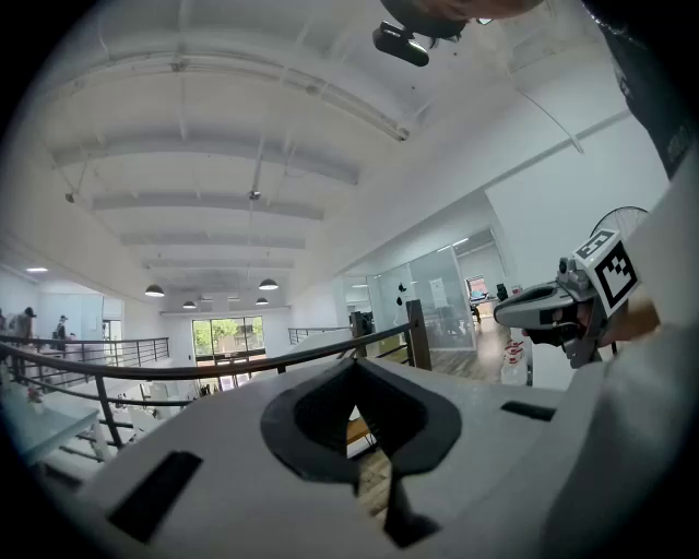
Query: Depth of pixel (253, 209) from the viewer? Use cm.
Result: 322 cm
Query: Measure how much further back pixel (411, 137) is relative to pixel (300, 354). Use cm.
Result: 71 cm
Query: Tell me how far into the scene pixel (306, 221) sits, measured from the camera. Use cm.
Result: 422 cm
Query: For this image, determine the depth of pixel (268, 213). Use cm.
Result: 342 cm
Query: How far is pixel (332, 248) from where the picture was taken? Use cm.
Result: 379 cm
